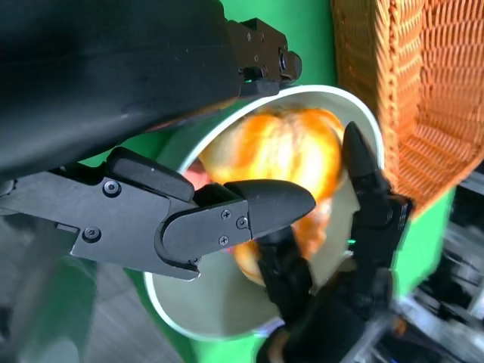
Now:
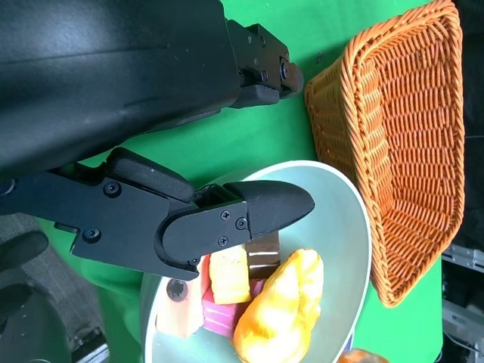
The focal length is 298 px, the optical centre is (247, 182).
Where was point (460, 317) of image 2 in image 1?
[460, 237]
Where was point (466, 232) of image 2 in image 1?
out of view
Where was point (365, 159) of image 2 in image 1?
[390, 82]
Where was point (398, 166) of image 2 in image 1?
[429, 87]
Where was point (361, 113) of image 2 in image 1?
[395, 24]
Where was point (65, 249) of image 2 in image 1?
hidden
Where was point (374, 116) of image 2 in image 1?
[412, 25]
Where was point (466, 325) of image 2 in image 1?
[464, 244]
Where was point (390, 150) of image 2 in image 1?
[423, 67]
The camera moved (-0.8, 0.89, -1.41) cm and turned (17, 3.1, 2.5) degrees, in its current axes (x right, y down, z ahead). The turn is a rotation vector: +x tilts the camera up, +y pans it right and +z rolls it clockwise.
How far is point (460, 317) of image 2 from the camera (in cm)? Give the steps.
Same point in image 1: (460, 237)
Lens distortion: small
With the camera's turn undone = (460, 237) rotated by (-17, -3.1, -2.5) degrees = (460, 322)
Shift in y = 322 - 317 = 5 px, too small to triangulate
Depth by eye: about 109.1 cm
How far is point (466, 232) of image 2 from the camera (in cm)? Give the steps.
Same point in image 1: out of view, so can't triangulate
Depth by eye: about 84.6 cm
